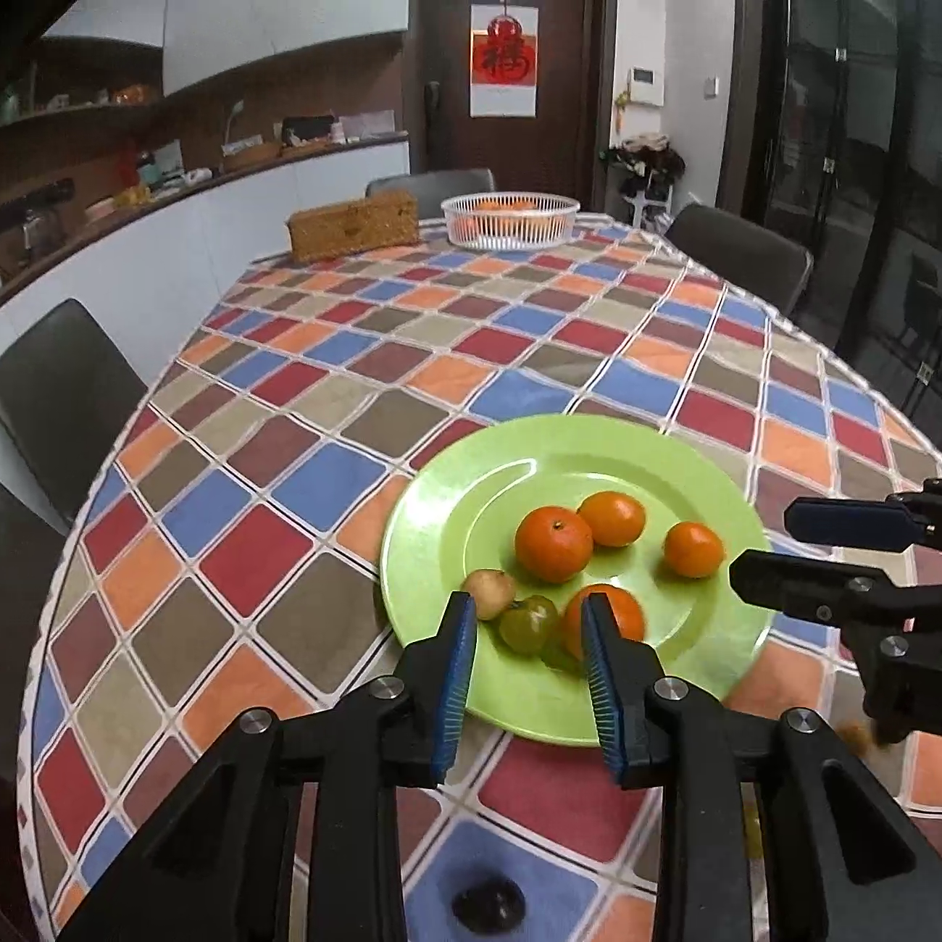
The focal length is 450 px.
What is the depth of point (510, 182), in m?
1.874
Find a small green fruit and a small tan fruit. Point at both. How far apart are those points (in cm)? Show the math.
Small green fruit: pixel (528, 624), depth: about 19.4 cm
Small tan fruit: pixel (488, 593), depth: about 20.3 cm
Difference in the image plane: about 2.2 cm
Depth difference = 20.3 - 19.4 = 0.9 cm
Total distance = sqrt(difference in the image plane^2 + depth difference^2) = sqrt(2.2^2 + 0.9^2) = 2.4 cm
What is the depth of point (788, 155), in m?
1.139
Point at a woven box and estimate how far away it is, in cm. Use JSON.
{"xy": [353, 225], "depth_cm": 67.3}
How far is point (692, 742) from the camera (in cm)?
6.0
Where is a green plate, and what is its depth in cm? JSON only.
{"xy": [461, 508], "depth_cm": 26.0}
